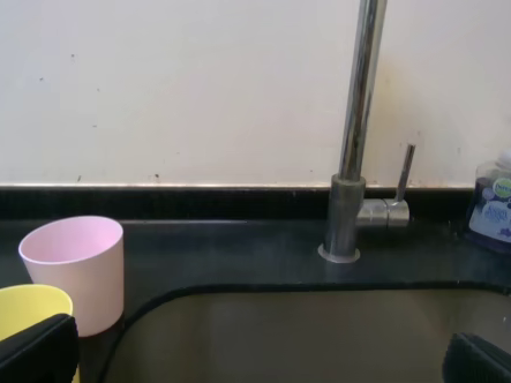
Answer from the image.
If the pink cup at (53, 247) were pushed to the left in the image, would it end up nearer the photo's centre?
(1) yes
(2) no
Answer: 2
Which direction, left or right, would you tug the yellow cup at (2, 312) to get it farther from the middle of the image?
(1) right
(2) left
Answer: 2
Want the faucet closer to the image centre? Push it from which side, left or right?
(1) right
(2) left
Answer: 1
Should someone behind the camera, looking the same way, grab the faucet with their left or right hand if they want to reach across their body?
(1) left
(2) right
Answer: 1
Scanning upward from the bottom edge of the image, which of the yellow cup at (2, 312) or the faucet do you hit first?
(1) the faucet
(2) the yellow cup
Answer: 2
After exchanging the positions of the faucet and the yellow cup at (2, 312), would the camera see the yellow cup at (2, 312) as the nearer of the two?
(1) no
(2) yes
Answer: 1
